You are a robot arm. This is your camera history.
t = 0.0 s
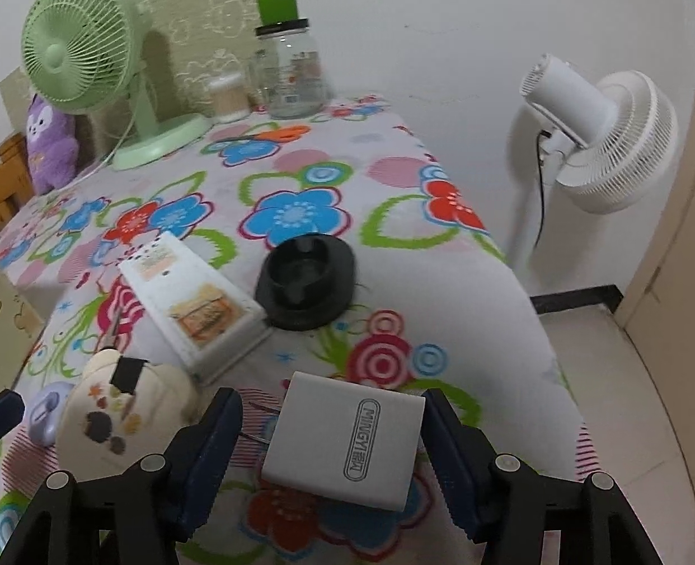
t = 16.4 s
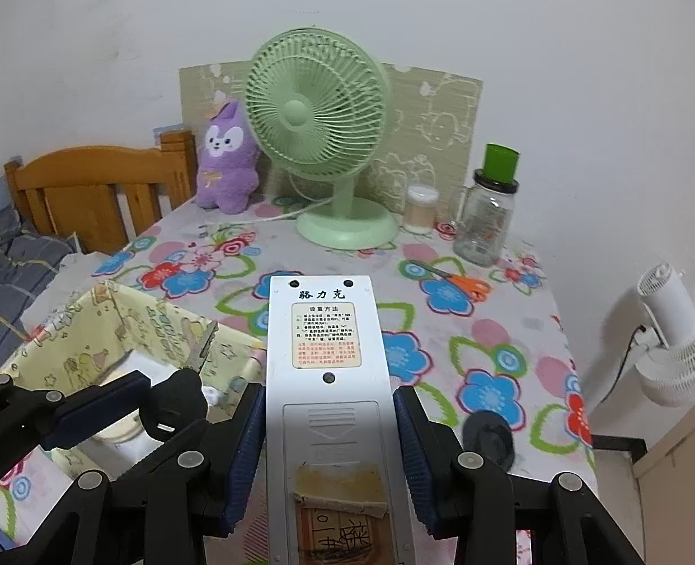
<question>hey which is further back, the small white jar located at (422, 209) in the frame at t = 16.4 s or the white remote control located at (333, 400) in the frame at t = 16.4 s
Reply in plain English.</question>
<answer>The small white jar is the farther one.</answer>
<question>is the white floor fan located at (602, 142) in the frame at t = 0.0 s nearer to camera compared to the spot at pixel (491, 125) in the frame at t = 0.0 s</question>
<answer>Yes</answer>
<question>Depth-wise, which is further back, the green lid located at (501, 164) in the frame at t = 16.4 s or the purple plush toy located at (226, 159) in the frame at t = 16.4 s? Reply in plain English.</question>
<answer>The purple plush toy is more distant.</answer>
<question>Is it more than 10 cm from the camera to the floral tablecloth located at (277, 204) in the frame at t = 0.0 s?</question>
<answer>Yes</answer>
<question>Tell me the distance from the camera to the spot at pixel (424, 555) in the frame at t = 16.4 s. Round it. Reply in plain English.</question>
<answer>About 20 cm from the camera.</answer>
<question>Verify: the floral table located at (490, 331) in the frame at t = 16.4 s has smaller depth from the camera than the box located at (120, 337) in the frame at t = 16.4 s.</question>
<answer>No</answer>
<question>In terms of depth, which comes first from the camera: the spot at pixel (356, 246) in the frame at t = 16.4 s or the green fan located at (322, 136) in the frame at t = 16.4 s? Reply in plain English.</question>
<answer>Closer: the green fan located at (322, 136) in the frame at t = 16.4 s</answer>
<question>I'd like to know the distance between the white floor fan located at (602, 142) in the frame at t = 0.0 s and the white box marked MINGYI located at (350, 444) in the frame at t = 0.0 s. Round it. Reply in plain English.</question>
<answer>That's roughly 59 cm.</answer>
